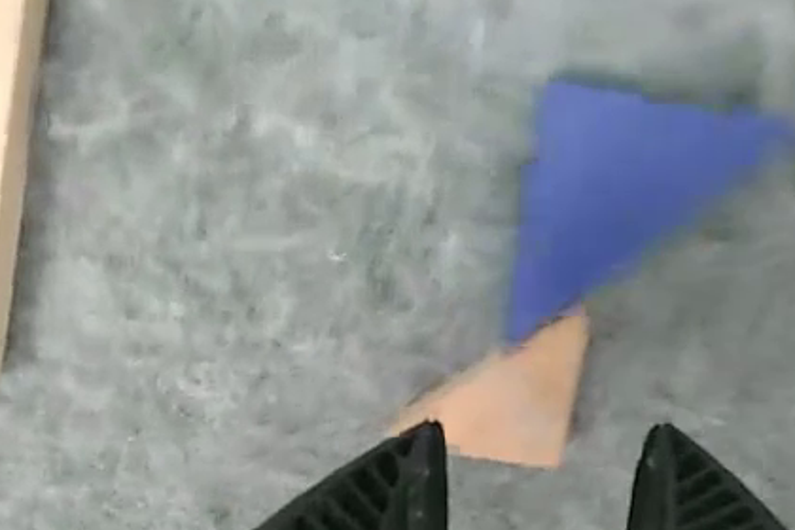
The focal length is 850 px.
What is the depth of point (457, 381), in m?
0.17
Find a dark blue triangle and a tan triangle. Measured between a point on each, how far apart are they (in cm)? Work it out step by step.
Dark blue triangle: at (616, 180), depth ~ 15.4 cm
Tan triangle: at (512, 406), depth ~ 16.3 cm
Gap in the image plane ~ 4.6 cm
Depth gap = 16.3 - 15.4 = 0.9 cm
Distance = sqrt(gap in the image plane**2 + depth gap**2) = sqrt(4.6**2 + 0.9**2) = 4.7 cm
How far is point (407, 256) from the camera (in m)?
0.16
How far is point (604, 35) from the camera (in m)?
0.16
